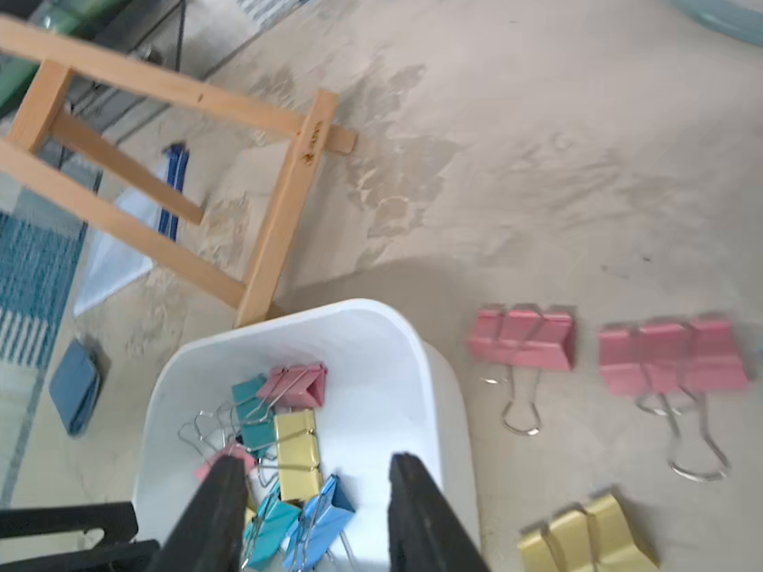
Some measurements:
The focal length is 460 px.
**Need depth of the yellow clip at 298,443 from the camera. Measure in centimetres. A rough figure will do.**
Approx. 32 cm

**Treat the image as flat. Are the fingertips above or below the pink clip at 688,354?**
Below

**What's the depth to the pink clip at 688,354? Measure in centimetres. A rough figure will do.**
Approx. 20 cm

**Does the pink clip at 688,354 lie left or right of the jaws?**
Right

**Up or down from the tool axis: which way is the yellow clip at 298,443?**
Down

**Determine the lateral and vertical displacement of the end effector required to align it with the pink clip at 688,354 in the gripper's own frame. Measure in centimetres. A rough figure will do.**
Right 16 cm, down 5 cm

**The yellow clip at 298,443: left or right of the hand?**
Left

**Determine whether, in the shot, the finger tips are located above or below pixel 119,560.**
Above

